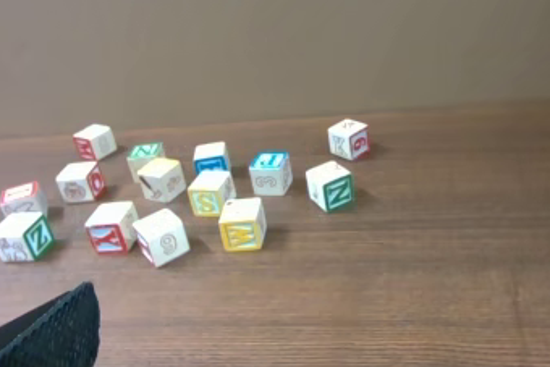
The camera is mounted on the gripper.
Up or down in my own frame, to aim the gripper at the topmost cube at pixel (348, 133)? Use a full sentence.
To aim directly at the topmost cube at pixel (348, 133), the end effector must shift, in its own frame, down.
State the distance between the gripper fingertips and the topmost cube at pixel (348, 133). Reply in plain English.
Distance from the fingertips to the topmost cube at pixel (348, 133): 43.2 cm.
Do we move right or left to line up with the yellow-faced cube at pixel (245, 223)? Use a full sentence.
For alignment with the yellow-faced cube at pixel (245, 223), the direction of travel is left.
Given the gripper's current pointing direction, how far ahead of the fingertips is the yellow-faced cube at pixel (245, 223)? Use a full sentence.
Looking down the gripper's axis, the fingertips are behind the yellow-faced cube at pixel (245, 223) by 26.7 cm.
